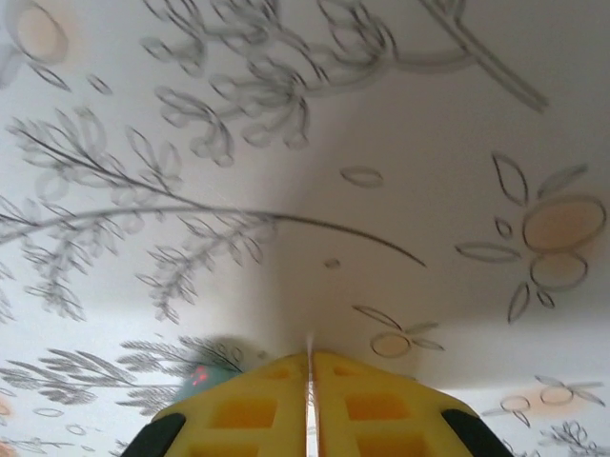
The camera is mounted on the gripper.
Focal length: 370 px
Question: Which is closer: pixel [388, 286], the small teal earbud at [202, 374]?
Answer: pixel [388, 286]

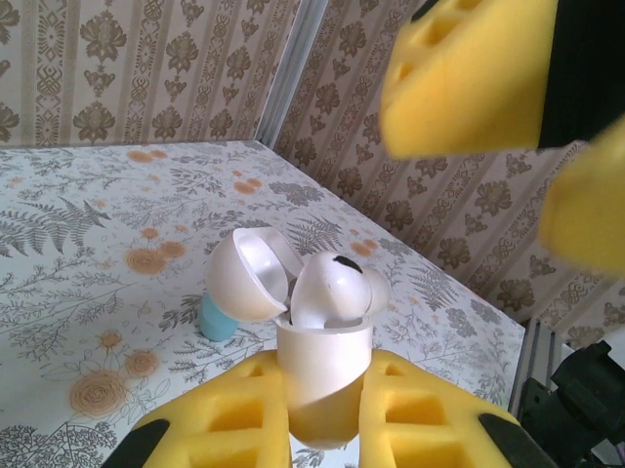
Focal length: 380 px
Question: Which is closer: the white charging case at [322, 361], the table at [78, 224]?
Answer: white charging case

